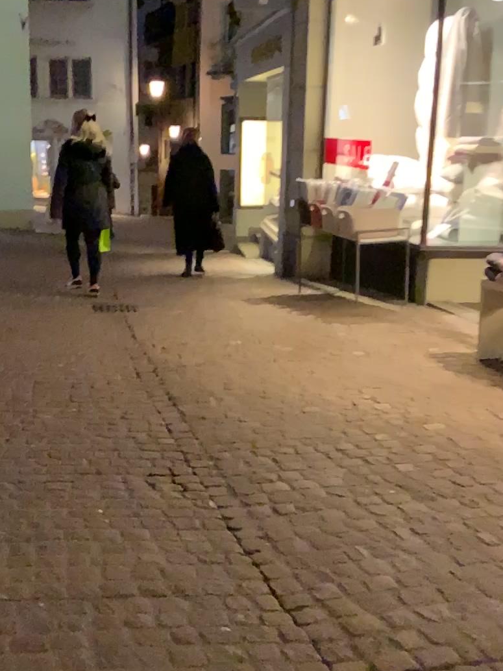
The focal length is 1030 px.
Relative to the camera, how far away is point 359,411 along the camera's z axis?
4.95 m

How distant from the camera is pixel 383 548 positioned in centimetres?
341

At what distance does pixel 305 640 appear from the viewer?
9.10 ft

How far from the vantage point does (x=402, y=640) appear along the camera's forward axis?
279cm

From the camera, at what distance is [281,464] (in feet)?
13.9

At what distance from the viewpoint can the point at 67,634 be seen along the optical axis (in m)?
2.70

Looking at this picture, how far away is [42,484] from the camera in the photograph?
12.7 feet

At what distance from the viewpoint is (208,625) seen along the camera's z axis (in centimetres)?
283

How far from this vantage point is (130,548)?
11.0ft
